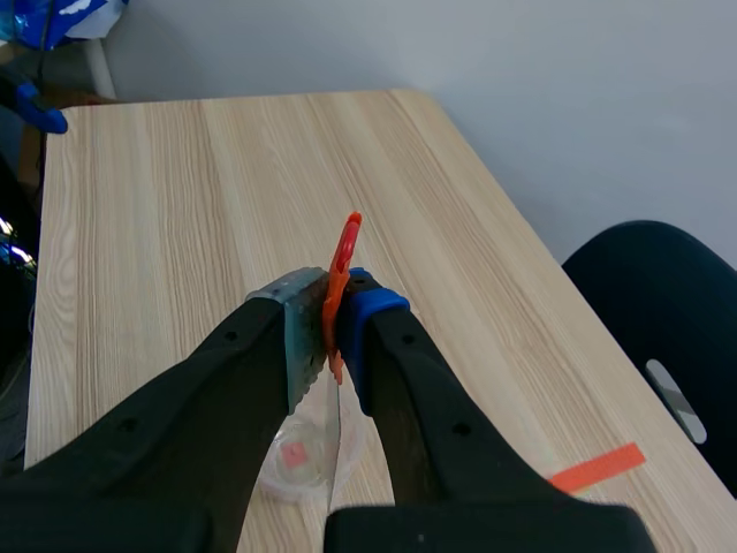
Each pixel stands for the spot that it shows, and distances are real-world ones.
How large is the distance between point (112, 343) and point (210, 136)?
333 millimetres

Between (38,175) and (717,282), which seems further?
(38,175)

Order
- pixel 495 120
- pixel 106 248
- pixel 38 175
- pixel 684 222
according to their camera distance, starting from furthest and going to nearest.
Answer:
pixel 38 175
pixel 684 222
pixel 495 120
pixel 106 248

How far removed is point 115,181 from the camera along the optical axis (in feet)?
1.821

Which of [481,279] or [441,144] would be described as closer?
[481,279]

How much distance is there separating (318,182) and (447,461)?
0.578 m

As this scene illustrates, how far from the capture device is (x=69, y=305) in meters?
0.446

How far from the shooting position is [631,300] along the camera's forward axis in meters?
0.585

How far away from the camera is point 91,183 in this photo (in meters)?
0.547

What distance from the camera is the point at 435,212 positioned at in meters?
0.612

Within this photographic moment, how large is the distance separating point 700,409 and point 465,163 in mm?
442

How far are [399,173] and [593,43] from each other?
0.364m

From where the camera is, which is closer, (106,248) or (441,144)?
(106,248)

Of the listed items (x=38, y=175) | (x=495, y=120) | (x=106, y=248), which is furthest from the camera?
(x=38, y=175)

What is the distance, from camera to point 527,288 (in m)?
0.554

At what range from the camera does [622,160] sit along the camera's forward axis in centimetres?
79.9

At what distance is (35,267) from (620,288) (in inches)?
51.48

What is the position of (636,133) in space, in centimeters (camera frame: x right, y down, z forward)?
(44.6, -24.0, 76.0)

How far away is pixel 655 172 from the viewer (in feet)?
2.625

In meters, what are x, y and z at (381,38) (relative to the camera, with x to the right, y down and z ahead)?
(0.011, -0.390, 0.741)

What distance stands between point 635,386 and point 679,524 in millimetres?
136

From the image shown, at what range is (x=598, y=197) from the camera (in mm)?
864

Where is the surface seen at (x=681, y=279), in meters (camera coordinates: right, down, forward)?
(0.374, 0.007, 0.543)
